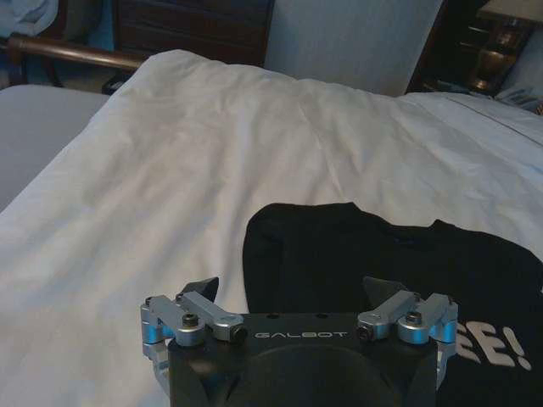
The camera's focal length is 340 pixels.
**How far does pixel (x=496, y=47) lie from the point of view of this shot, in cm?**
Roughly 204.8 cm from the viewpoint.

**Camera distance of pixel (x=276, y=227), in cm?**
It's roughly 44.2 cm from the lens.

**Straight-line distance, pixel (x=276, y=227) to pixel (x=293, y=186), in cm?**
~15.6 cm

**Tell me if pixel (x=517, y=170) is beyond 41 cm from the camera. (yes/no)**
Yes.

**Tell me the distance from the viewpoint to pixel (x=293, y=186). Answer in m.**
Roughly 0.581 m.

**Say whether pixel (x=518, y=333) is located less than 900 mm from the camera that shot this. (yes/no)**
Yes.

